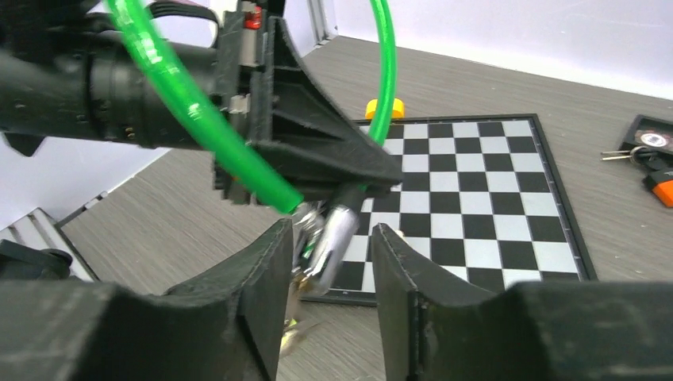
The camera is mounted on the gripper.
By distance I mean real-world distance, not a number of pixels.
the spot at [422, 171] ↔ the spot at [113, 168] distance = 22.5 in
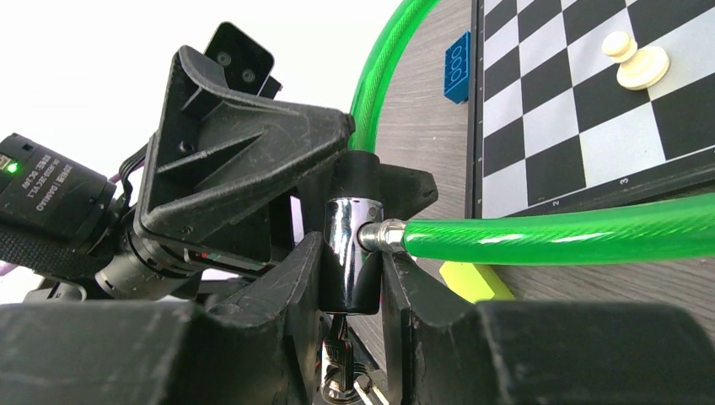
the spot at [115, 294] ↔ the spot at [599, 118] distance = 11.9 in
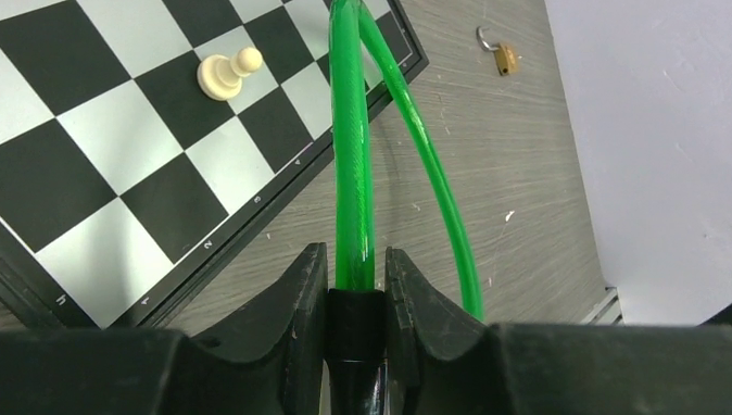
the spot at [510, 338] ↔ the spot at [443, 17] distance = 18.3 in
